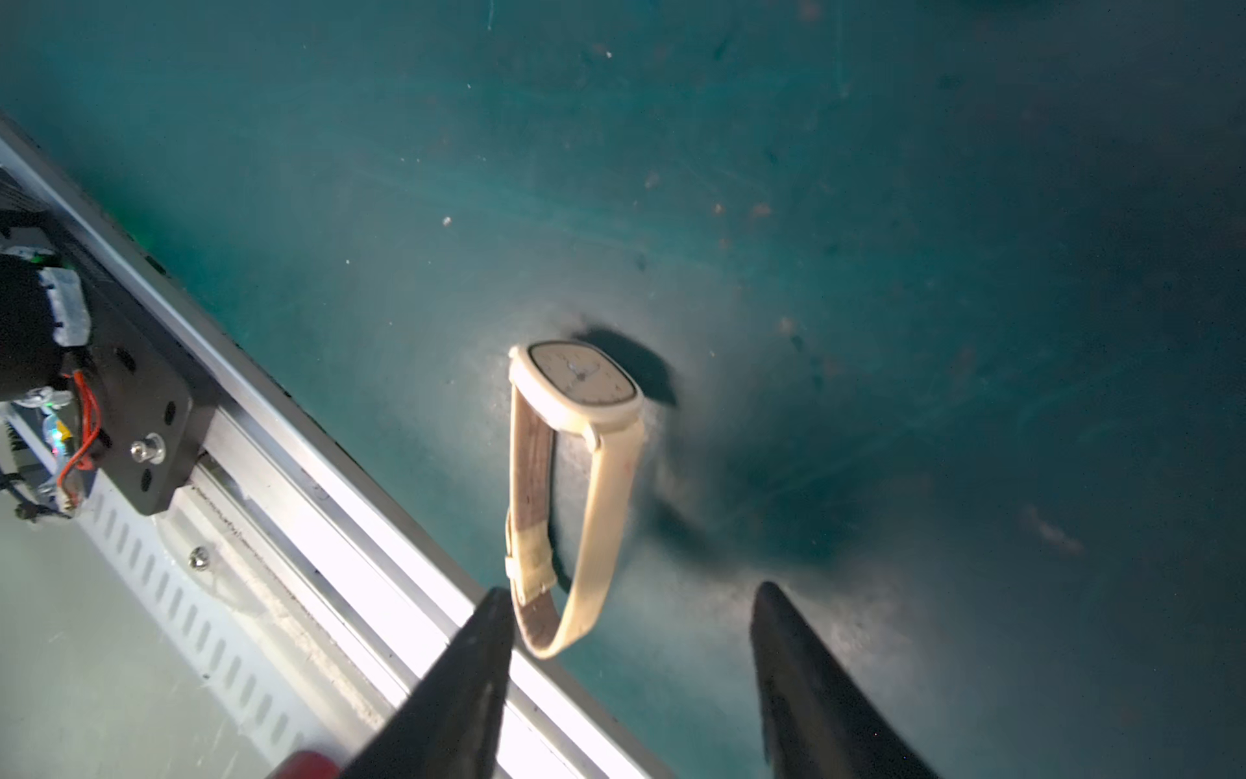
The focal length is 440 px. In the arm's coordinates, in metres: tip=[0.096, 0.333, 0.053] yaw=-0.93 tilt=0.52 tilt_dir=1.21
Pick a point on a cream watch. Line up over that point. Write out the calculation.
Cream watch: pixel (579, 390)
Going straight down, the gripper lands at: (664, 541)
Gap right in the image ~ -0.018 m
Gap up in the image ~ 0.047 m
Image right, in the arm's axes = (cos(yaw), sin(yaw)) = (cos(-0.93), sin(-0.93)) = (0.598, -0.802)
Image up, in the arm's axes = (-sin(yaw), cos(yaw)) = (0.802, 0.598)
Move = gap right * image right + gap up * image up = -0.018 * (0.598, -0.802) + 0.047 * (0.802, 0.598) = (0.027, 0.043) m
New position = tip + move = (0.096, 0.333) + (0.027, 0.043) = (0.123, 0.376) m
Length of the move = sqrt(0.027**2 + 0.043**2) = 0.051 m
Lined up before the move (within 0.02 m)? 0.051 >= 0.02, so no
